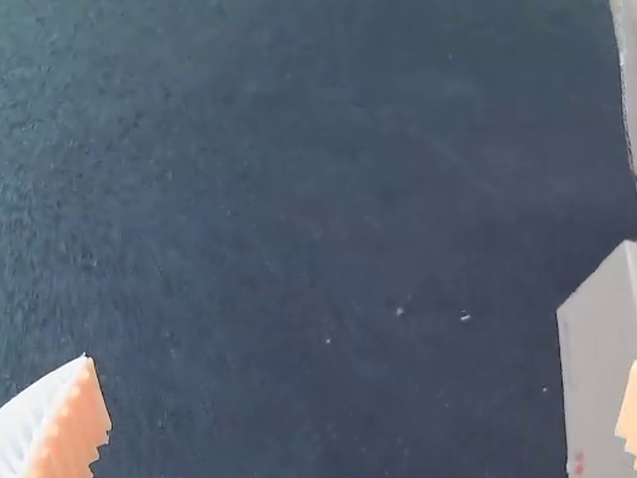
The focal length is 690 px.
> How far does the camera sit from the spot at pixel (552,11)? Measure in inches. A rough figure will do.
approx. 16 inches
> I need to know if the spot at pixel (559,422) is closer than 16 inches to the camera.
yep
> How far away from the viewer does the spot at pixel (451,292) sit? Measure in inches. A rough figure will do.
approx. 13 inches
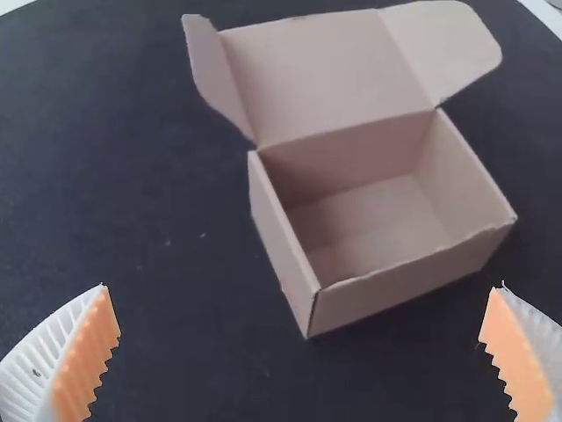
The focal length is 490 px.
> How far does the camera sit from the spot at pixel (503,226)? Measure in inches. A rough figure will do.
approx. 13 inches
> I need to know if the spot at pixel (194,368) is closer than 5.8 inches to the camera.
nope
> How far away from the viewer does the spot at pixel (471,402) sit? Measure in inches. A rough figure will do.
approx. 14 inches
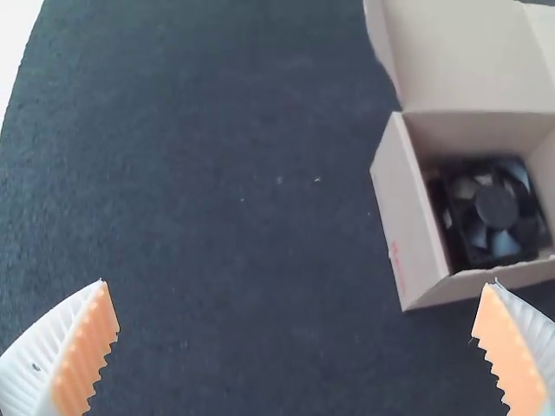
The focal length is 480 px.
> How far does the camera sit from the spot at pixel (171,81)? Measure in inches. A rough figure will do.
approx. 17 inches
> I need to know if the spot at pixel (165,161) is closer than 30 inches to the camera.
yep
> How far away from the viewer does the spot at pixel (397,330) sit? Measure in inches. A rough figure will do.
approx. 14 inches
